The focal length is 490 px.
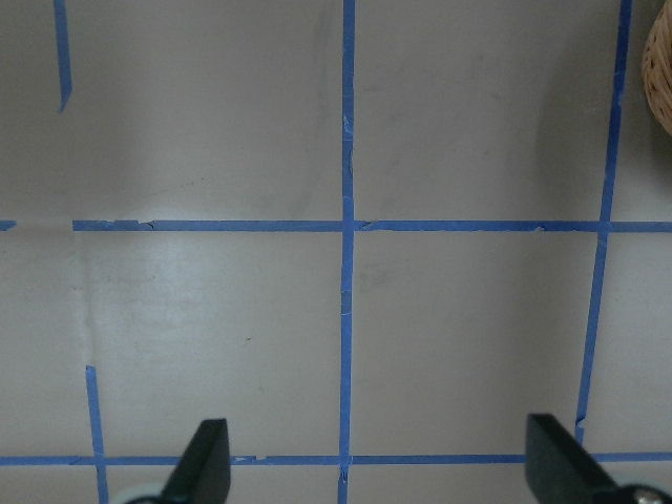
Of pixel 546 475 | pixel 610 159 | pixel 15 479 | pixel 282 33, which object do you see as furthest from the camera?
pixel 15 479

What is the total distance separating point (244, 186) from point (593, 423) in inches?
16.41

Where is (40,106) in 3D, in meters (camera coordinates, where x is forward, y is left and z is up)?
(0.421, 0.258, 0.126)

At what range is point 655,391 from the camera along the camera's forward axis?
486 mm

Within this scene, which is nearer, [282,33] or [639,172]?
[282,33]

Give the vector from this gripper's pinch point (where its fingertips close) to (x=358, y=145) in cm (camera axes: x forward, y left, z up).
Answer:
(27.2, -0.6, 15.2)

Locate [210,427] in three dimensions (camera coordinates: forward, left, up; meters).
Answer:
(0.138, 0.036, -0.050)

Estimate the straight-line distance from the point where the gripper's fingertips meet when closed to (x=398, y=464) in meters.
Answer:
0.374

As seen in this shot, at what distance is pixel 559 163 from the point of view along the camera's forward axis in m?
0.439

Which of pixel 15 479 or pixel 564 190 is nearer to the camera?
pixel 564 190

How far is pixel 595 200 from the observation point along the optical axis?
0.446 meters

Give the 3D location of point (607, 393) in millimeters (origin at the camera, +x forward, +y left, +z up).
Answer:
(485, -268, -141)

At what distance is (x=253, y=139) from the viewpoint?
1.408 ft

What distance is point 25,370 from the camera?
46.8 cm

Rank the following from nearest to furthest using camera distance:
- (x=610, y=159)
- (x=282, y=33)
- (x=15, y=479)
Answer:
(x=282, y=33) → (x=610, y=159) → (x=15, y=479)

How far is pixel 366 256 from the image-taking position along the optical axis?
0.452 m

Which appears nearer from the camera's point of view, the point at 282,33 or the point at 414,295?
the point at 282,33

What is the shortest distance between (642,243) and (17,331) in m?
0.593

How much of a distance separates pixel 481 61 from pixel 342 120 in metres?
0.129

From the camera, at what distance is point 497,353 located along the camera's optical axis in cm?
47.4

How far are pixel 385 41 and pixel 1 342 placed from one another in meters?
0.450

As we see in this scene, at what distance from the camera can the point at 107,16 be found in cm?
40.7

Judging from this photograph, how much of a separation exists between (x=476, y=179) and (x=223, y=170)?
227mm

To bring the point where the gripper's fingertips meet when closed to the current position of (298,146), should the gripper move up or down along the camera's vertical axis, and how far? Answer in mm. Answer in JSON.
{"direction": "up", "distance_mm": 151}

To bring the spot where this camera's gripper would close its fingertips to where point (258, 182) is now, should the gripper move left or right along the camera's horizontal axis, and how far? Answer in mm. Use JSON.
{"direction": "left", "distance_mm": 83}

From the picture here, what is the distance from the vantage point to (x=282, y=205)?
0.441m

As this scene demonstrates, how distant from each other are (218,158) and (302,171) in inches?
2.95
